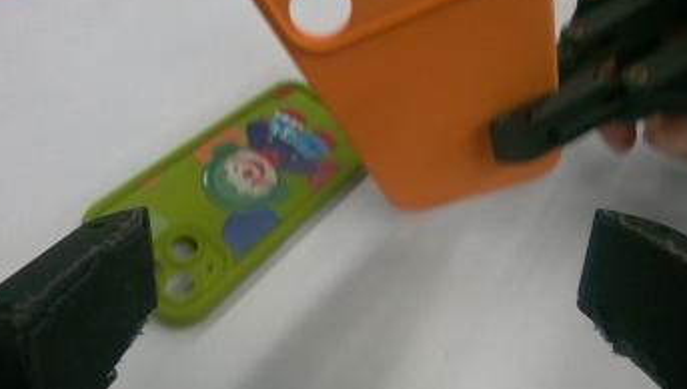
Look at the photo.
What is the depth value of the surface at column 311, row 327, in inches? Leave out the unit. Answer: 7.7
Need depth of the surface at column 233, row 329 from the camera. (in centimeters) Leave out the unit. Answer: 19.0
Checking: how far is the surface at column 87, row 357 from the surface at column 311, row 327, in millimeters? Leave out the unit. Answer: 139
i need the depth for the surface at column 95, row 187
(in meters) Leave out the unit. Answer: 0.217
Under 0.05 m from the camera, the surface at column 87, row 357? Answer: Nope.
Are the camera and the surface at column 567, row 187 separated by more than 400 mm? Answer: Nope.
